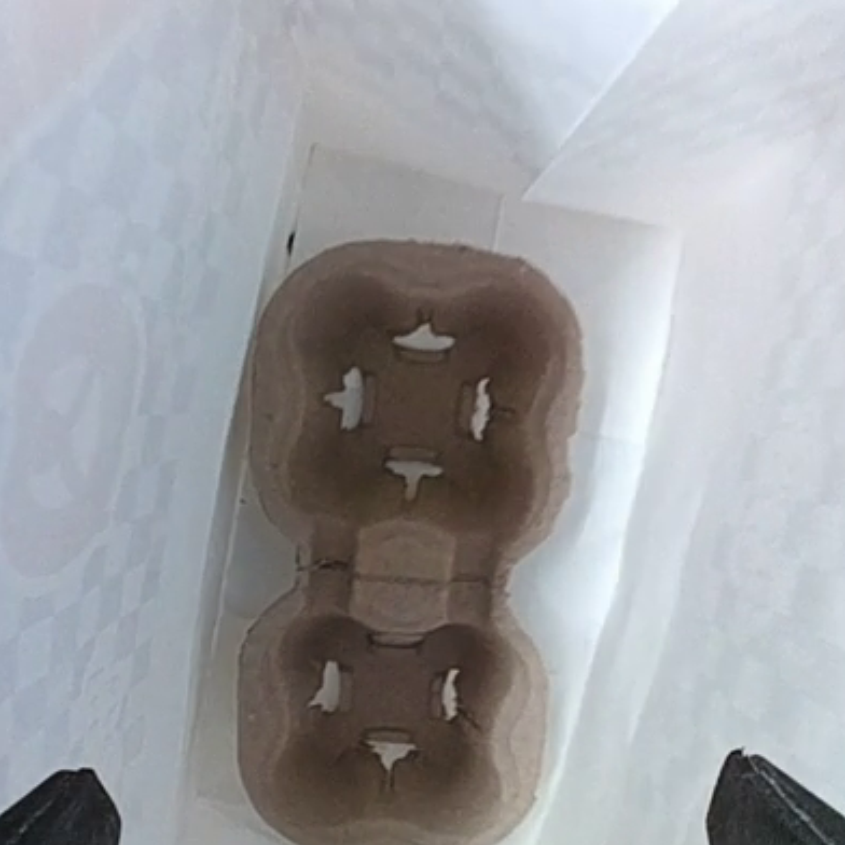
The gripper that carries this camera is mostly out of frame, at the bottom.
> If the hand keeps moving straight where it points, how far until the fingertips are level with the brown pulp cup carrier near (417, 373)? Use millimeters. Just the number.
193
